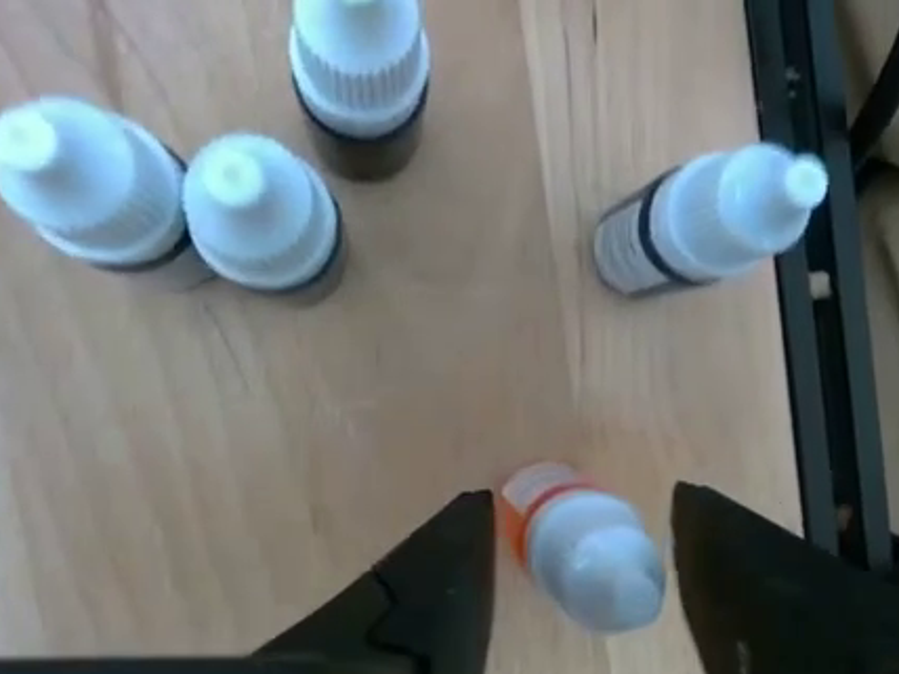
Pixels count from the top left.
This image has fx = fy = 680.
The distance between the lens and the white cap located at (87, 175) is 7 cm.
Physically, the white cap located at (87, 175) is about 2 cm in length.
